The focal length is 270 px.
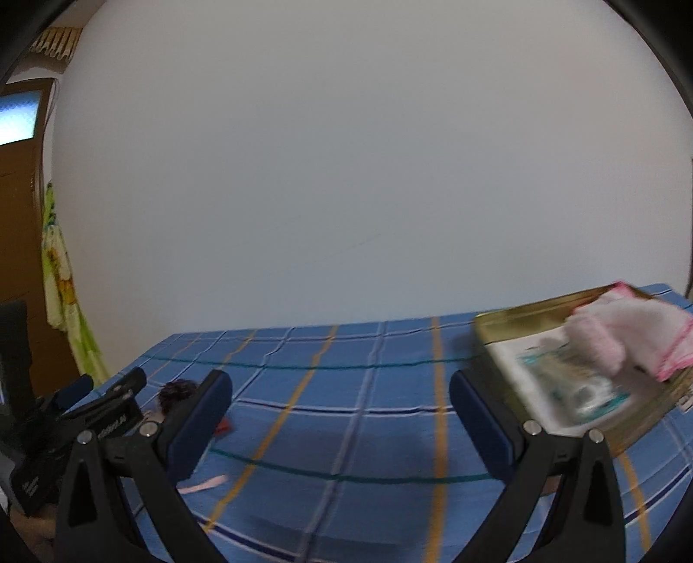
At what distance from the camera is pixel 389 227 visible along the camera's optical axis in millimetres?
366

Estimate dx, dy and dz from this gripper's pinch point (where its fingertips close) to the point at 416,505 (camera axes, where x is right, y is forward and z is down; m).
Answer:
(0.052, 0.005, 0.107)

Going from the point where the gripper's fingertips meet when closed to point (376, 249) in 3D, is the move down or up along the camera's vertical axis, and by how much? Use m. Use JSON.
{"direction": "up", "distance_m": 0.103}

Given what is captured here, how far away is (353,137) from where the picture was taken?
1.097 feet

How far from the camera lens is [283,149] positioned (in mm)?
367

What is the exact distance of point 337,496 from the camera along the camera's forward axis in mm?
158

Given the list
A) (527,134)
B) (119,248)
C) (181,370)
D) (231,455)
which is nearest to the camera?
(231,455)

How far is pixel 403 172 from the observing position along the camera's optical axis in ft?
1.092

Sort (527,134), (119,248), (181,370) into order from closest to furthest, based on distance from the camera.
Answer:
1. (527,134)
2. (181,370)
3. (119,248)

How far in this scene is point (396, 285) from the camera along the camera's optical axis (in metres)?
0.391

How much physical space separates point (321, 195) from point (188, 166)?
0.291m

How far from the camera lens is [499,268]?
1.094 ft

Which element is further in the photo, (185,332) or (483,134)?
(185,332)

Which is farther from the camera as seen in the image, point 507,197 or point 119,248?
point 119,248

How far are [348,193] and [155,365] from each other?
0.486 m

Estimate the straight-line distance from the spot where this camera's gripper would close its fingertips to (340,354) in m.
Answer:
0.227

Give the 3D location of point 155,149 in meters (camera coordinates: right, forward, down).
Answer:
(-0.406, 0.421, -0.324)

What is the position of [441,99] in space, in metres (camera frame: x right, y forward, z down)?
(0.144, 0.278, -0.274)

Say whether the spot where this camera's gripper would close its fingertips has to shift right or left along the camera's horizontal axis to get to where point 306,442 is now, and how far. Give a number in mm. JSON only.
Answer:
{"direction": "left", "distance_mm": 30}

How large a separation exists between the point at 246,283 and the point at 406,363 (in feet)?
1.033

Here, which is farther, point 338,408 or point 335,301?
point 335,301

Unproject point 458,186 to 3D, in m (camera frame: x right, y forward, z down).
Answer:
(0.165, 0.315, -0.149)

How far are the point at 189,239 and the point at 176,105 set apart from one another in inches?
11.95

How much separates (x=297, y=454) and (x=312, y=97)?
46.1cm

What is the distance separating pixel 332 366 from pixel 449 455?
0.192 m

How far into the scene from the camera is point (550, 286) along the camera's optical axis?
32.1 cm

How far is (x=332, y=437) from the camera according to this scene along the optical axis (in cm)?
21.9
